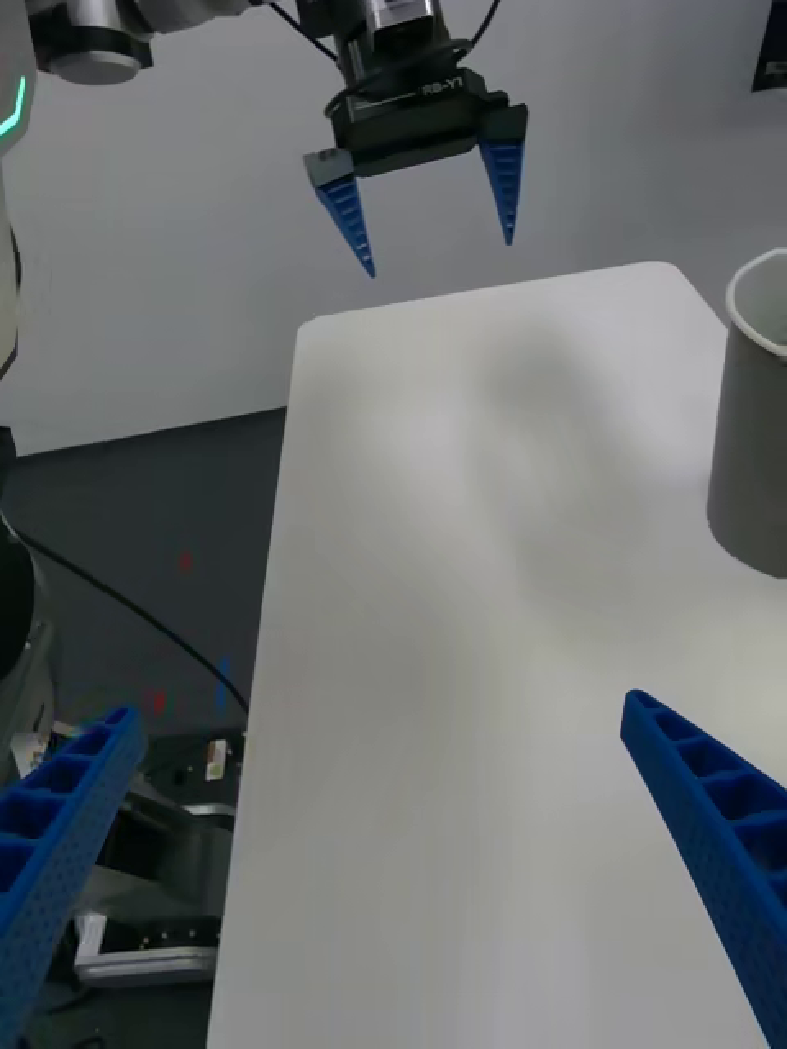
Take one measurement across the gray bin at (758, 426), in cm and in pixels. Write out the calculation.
True span: about 25.9 cm
Opposite edges: (746, 264), (746, 564)
Apparent span = 564 - 264 = 300 px
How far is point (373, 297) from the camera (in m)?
1.883
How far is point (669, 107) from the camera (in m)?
1.584
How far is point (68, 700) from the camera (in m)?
1.497
